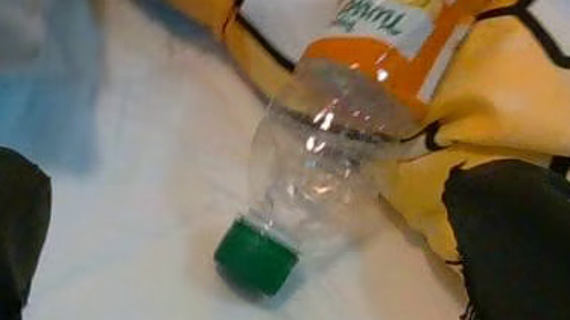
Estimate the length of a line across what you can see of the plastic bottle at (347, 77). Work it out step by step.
Physical span ≈ 5.4 cm
Opposite edges: (305, 51), (422, 122)
Span in the image = √((422 - 305)² + (122 - 51)²) = 137 px
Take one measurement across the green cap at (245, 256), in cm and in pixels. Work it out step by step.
Physical span ≈ 2.8 cm
Opposite edges: (222, 241), (284, 280)
Span in the image = √((284 - 222)² + (280 - 241)²) = 73 px
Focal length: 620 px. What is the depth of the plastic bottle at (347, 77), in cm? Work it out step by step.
Distance from the camera = focal length × physical span / span in the image = 620 × 5.4 / 137 = 24.4 cm
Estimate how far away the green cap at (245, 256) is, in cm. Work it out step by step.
Distance from the camera = focal length × physical span / span in the image = 620 × 2.8 / 73 = 23.8 cm
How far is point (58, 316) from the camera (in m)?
0.238
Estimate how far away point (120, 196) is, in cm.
27.4
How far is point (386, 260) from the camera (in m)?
0.264
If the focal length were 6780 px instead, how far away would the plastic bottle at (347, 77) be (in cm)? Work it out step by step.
Distance from the camera = focal length × physical span / span in the image = 6780 × 5.4 / 137 = 267.2 cm
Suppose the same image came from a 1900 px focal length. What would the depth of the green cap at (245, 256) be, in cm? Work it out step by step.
Distance from the camera = focal length × physical span / span in the image = 1900 × 2.8 / 73 = 72.9 cm
